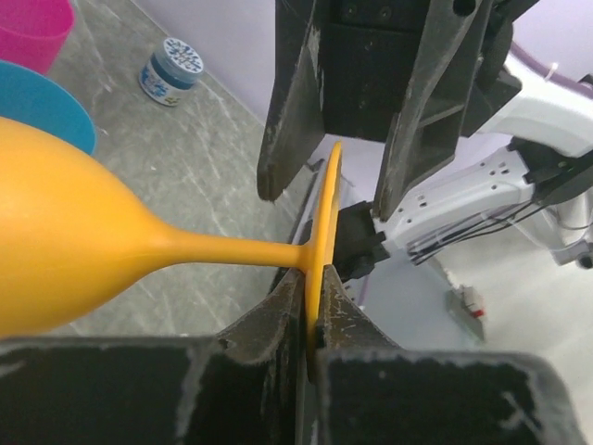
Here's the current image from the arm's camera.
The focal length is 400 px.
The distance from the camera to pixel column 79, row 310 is 127 mm.
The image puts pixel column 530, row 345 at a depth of 1152 mm.
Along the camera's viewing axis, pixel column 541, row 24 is 566 mm out.
